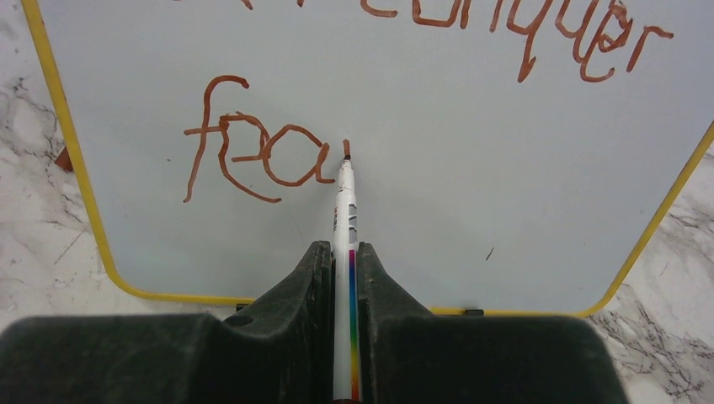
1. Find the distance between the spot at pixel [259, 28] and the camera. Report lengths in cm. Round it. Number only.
16
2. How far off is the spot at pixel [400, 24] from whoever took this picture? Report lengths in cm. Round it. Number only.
17
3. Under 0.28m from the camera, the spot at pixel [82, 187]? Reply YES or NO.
YES
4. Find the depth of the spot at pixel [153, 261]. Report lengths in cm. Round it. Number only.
23
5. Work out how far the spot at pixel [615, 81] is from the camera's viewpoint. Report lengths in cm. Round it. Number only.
19
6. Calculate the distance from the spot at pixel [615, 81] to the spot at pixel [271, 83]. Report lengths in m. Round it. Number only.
0.17
